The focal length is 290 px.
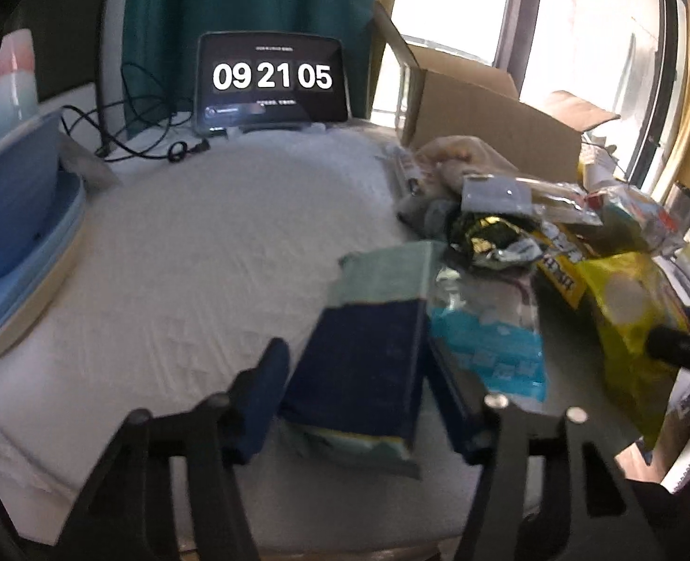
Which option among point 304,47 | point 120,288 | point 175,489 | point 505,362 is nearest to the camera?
point 175,489

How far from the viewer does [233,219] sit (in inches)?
7.99

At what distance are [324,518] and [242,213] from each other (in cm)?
20.4

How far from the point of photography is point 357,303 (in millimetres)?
127

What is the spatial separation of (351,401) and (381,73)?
629 mm

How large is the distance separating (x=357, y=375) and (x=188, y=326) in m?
0.09

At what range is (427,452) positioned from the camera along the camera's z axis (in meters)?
0.10

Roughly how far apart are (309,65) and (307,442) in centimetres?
49.6

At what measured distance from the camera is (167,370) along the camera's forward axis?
111mm

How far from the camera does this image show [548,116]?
0.27 m

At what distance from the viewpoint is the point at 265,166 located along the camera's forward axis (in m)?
0.28

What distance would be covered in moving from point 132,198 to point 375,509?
0.30m

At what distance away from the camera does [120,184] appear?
230mm

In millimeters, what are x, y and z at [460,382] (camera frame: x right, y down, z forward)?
(35, 31, 78)

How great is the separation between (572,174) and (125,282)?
0.52 metres

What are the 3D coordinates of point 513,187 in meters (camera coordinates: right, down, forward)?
(0.104, -0.057, 0.150)

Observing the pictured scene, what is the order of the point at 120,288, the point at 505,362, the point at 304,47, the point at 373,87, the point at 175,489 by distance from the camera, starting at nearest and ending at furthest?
the point at 175,489
the point at 505,362
the point at 120,288
the point at 304,47
the point at 373,87

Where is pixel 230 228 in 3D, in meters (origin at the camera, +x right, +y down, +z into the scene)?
(-0.083, -0.037, 0.194)

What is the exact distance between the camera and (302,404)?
0.307ft

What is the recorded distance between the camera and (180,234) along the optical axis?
182 millimetres

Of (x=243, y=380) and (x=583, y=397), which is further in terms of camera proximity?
(x=583, y=397)

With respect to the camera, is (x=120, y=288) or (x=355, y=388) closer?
(x=355, y=388)

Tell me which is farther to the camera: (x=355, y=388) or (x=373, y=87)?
(x=373, y=87)
